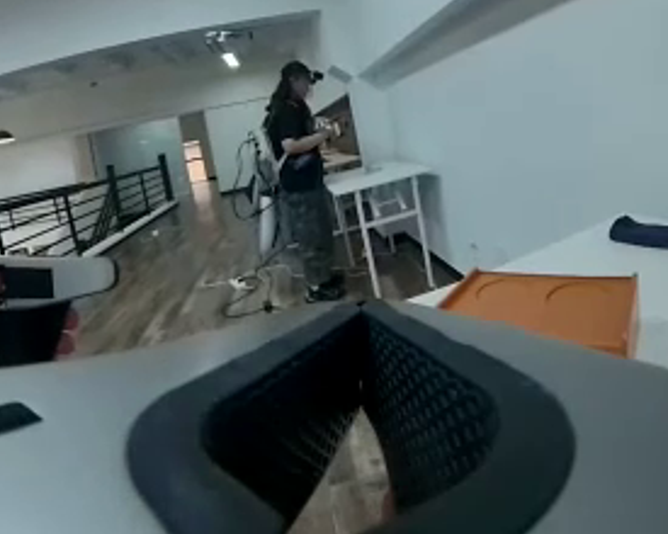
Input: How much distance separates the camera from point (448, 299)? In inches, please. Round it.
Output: Estimated at 21 inches.
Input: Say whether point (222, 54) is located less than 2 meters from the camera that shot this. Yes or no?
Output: no
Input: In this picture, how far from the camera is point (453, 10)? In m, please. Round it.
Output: About 1.17 meters from the camera.
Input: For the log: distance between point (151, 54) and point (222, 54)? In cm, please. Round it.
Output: Estimated: 96 centimeters.
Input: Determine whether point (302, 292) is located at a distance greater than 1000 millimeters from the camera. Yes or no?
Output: yes
